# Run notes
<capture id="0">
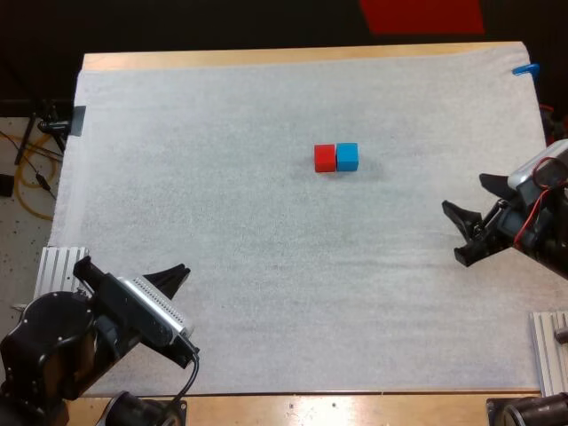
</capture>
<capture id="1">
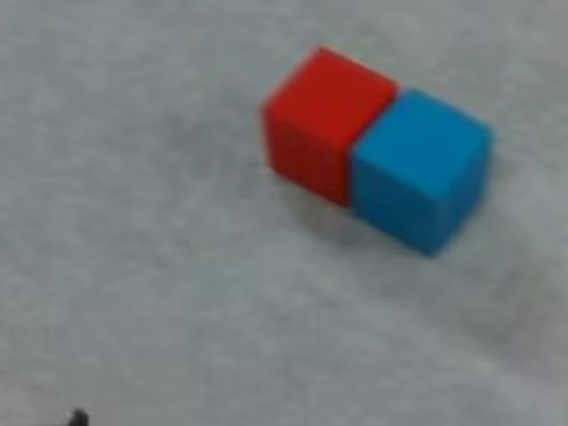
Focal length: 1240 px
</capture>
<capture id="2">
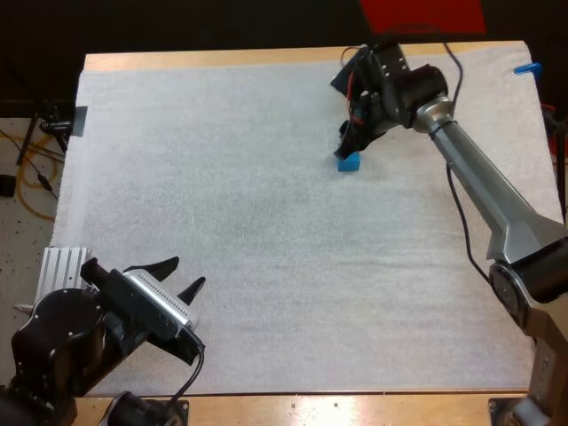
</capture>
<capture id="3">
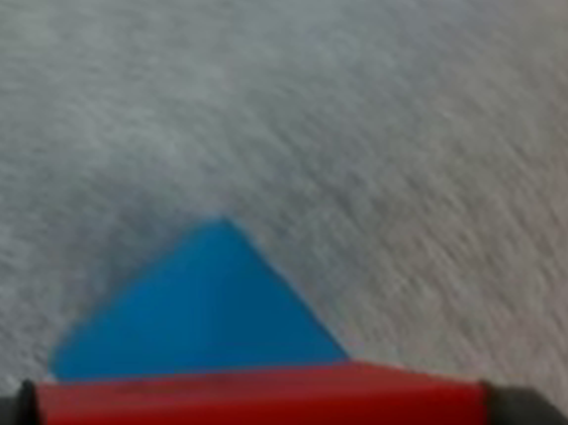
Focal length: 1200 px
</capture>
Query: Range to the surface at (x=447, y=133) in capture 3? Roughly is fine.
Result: roughly 0.25 meters
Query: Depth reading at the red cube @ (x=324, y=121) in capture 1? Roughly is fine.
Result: roughly 0.48 meters
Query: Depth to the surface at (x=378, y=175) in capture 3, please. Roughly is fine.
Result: roughly 0.25 meters
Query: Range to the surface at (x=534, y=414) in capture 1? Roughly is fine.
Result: roughly 0.45 meters
